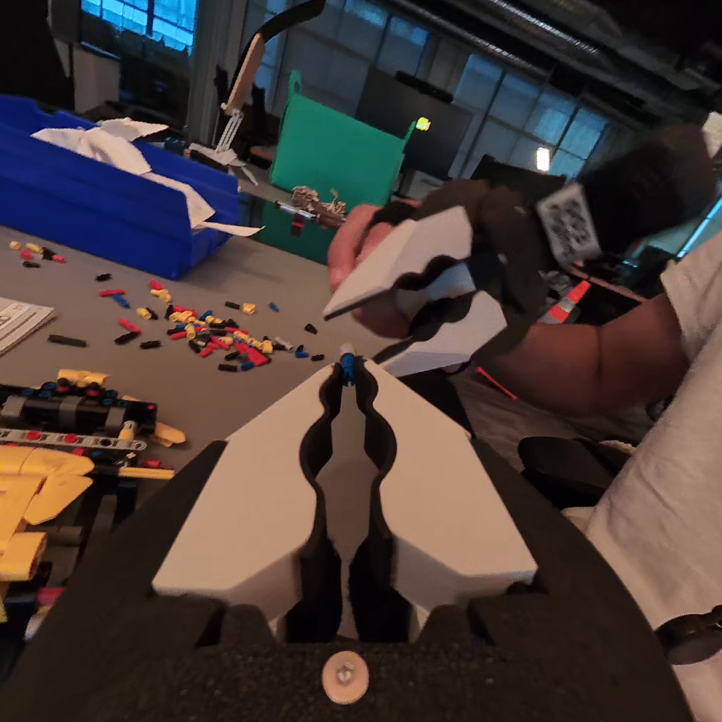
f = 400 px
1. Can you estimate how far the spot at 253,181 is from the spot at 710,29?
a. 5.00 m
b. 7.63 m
a
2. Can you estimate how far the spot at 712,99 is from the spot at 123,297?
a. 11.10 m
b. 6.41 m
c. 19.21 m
b
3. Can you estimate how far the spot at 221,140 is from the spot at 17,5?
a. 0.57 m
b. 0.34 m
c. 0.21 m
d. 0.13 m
a
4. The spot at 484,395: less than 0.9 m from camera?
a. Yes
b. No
b
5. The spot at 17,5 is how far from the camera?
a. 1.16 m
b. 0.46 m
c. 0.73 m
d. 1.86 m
a
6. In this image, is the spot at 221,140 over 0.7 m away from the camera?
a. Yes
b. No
a
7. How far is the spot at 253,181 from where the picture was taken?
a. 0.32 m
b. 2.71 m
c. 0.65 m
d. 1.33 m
d
